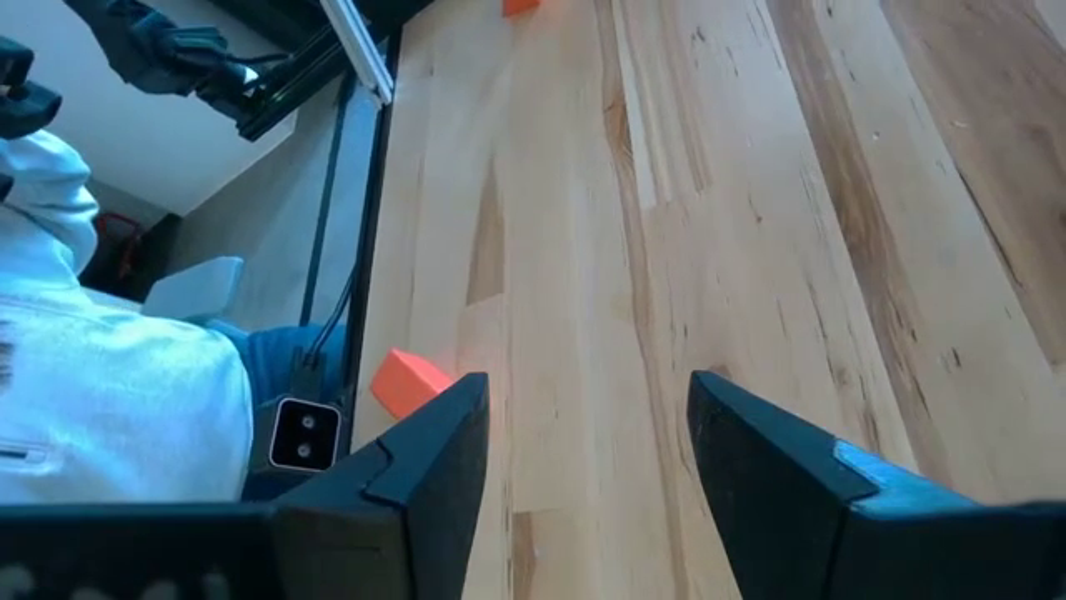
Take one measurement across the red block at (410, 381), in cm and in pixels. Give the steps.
Actual size ≈ 3.8 cm
Opposite edges: (388, 414), (426, 359)
Size in the image = sqrt((426 - 388)^2 + (414 - 359)^2) = 67 px
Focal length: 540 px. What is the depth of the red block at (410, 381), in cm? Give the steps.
Distance from the camera = focal length * actual size / size in the image = 540 * 3.8 / 67 = 30.6 cm
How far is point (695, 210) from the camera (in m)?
0.272
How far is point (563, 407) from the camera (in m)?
0.277
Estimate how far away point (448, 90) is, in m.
0.453
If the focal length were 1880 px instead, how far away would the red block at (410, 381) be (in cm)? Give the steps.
Distance from the camera = focal length * actual size / size in the image = 1880 * 3.8 / 67 = 106.6 cm
